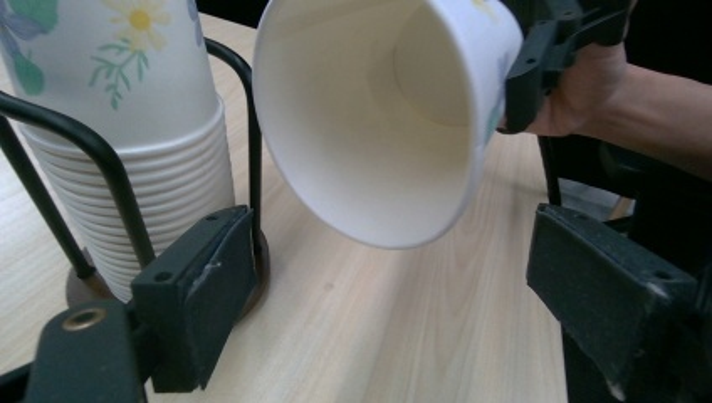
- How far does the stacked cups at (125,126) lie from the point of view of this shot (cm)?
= 12.3
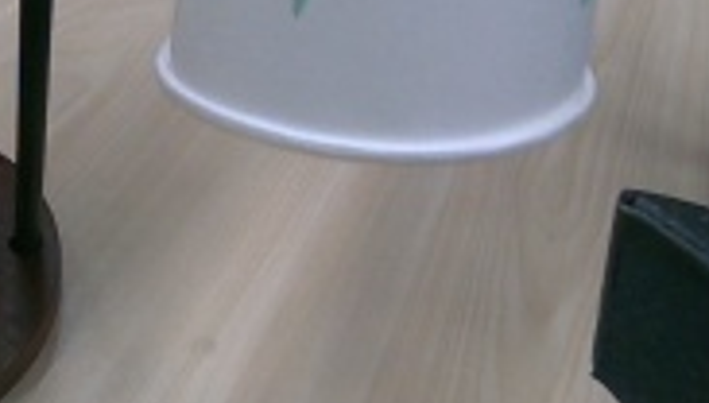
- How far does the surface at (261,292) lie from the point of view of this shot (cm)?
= 23.4
